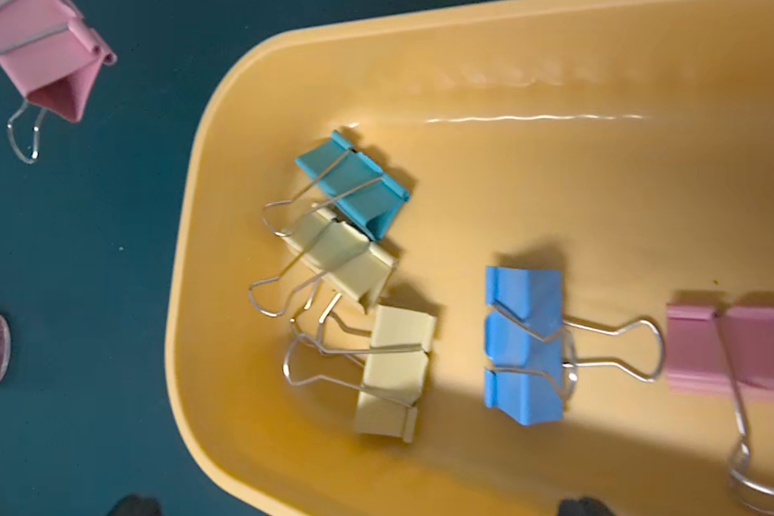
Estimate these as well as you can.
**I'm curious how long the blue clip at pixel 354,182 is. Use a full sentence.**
The span of the blue clip at pixel 354,182 along its longest direction is 0.052 meters.

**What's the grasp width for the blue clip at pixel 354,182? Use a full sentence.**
The blue clip at pixel 354,182 has a width of 0.028 meters.

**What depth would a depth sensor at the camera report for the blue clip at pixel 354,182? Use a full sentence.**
The z-distance from the camera to the blue clip at pixel 354,182 is 0.251 meters.

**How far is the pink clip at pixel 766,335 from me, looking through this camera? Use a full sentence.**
The range from the camera to the pink clip at pixel 766,335 is 0.167 meters.

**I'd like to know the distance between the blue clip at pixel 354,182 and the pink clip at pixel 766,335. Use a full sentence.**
The Euclidean distance from the blue clip at pixel 354,182 to the pink clip at pixel 766,335 measures 0.157 meters.

